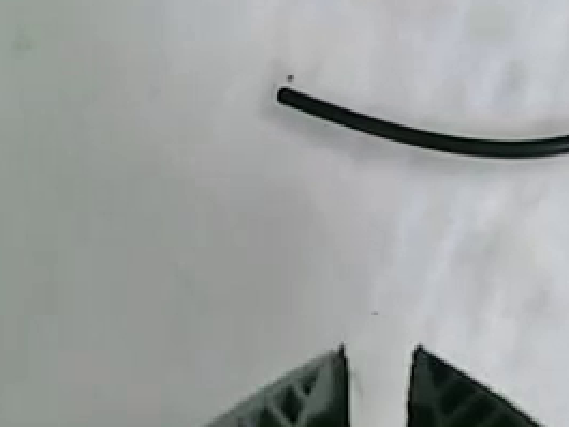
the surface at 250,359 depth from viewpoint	6 inches
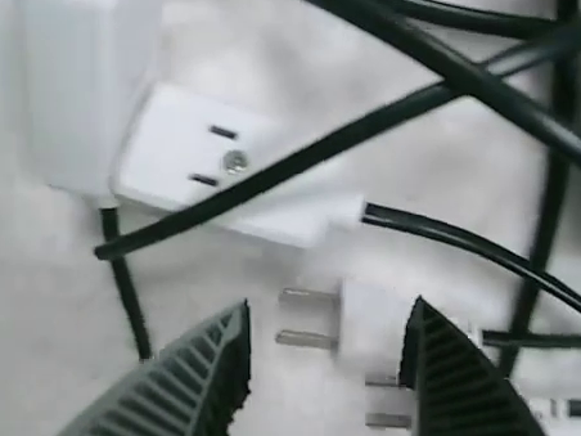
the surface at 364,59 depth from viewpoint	5 inches
